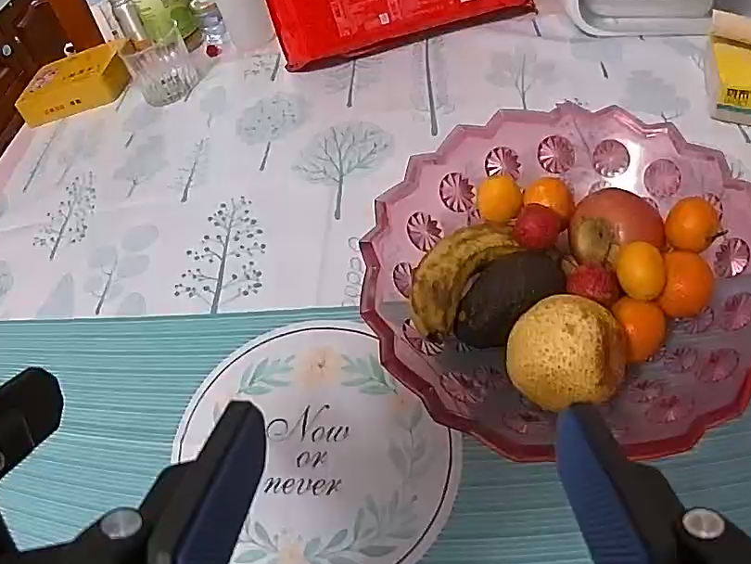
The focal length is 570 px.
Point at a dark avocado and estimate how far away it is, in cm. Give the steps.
Location: (506, 297)
Edges: (456, 339), (555, 251)
Apparent size = sqrt((555 - 456)^2 + (339 - 251)^2) = 132 px
Real size: about 8.6 cm
Distance = focal length * real size / apparent size = 570 * 8.6 / 132 = 37.1 cm
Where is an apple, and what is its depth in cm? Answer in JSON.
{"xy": [617, 223], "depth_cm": 35.5}
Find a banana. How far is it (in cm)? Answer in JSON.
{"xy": [455, 269], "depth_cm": 35.4}
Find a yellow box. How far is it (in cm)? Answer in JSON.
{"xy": [75, 83], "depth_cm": 66.4}
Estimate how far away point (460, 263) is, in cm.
35.8
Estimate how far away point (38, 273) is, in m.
0.510
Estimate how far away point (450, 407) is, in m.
0.292
